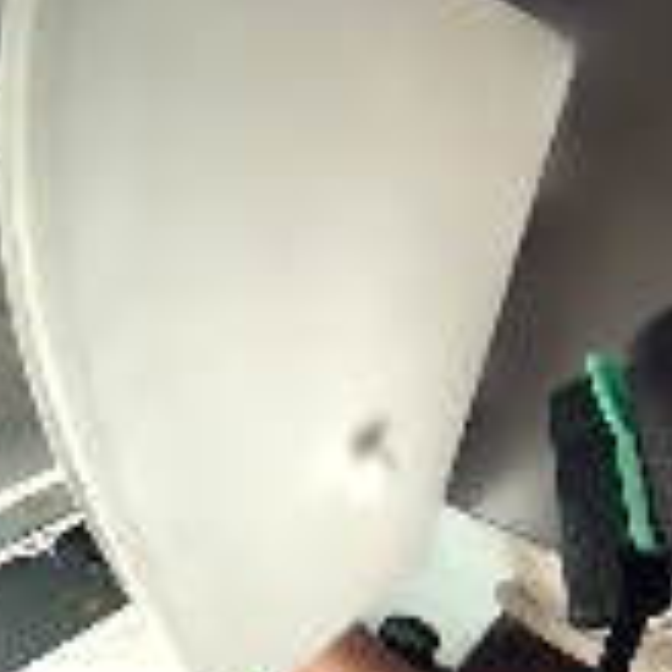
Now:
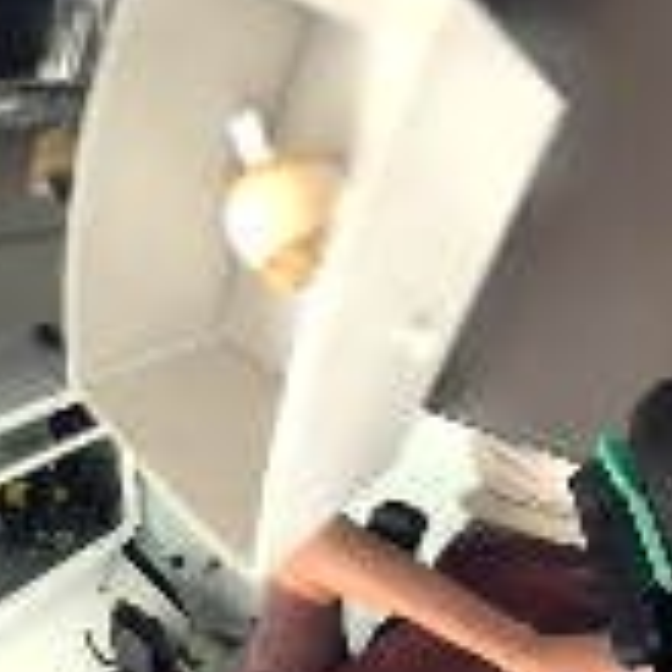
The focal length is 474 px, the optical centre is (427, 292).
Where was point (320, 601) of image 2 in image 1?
out of view
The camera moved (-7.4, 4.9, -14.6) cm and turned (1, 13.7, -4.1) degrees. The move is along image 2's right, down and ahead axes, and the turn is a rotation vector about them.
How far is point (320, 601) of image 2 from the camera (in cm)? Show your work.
Match in image 1: out of view, so can't triangulate
Depth ≈ 45.4 cm
